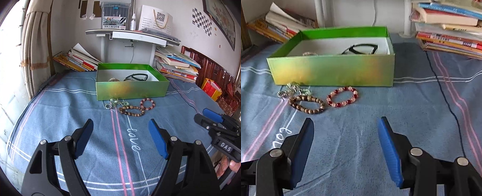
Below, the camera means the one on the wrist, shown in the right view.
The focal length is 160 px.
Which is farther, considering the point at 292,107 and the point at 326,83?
the point at 326,83

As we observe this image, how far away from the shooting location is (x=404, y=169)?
0.073 meters

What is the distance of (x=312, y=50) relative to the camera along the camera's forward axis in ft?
1.500

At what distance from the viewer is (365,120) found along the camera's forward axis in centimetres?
26.9

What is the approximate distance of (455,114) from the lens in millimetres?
261

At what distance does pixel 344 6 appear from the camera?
0.600 meters

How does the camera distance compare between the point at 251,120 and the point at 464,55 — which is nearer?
the point at 251,120

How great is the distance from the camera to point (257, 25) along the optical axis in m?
0.522

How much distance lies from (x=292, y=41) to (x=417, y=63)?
0.355 m

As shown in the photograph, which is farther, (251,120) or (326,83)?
(326,83)

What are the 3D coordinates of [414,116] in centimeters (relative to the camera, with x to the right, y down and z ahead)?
(9.1, 3.2, 27.0)

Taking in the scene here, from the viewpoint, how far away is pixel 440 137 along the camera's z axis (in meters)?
0.230

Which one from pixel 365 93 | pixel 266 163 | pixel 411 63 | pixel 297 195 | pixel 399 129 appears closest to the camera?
pixel 266 163

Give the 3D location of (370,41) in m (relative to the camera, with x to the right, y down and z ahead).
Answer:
(0.028, -0.165, 0.462)

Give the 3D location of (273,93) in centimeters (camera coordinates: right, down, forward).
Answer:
(-20.0, -0.5, 33.0)

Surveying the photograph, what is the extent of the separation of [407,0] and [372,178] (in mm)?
564

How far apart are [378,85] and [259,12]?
2.168 feet

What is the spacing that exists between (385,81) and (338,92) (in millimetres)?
98

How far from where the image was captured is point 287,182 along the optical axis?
0.062 metres

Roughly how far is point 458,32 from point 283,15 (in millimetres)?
584

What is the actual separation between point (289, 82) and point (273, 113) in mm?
91

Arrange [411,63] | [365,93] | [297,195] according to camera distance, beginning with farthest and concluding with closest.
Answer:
[411,63], [365,93], [297,195]

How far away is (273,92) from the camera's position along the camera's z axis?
33.4cm
